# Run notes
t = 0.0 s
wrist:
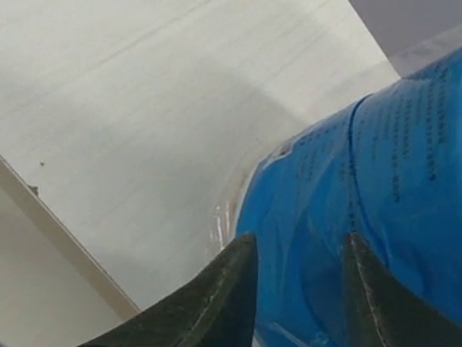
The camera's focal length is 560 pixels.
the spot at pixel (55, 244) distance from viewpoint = 189 millimeters.
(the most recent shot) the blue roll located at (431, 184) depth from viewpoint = 128 millimeters.
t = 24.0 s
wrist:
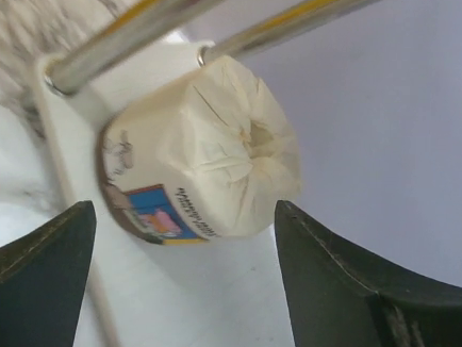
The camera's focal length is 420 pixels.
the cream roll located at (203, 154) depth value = 245 millimeters.
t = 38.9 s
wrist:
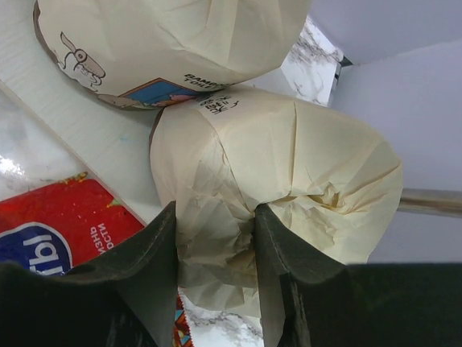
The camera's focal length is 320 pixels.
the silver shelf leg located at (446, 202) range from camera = 284 millimeters.
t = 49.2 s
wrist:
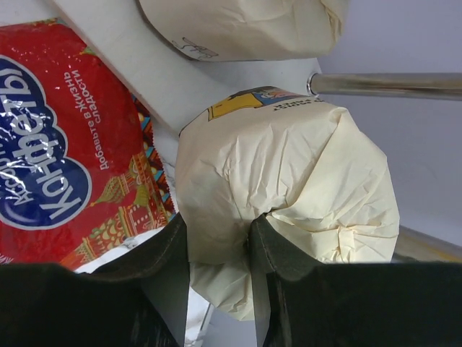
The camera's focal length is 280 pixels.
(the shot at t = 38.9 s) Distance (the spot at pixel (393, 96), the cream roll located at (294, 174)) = 404 millimeters.
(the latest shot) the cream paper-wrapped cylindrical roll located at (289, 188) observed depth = 124 millimeters.
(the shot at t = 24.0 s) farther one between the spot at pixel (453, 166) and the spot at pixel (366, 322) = The spot at pixel (453, 166).
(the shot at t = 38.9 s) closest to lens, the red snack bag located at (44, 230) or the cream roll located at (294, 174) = The cream roll.
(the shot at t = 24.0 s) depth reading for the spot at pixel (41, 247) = 98 millimeters.
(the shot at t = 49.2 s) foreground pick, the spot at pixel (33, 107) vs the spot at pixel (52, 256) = The spot at pixel (33, 107).
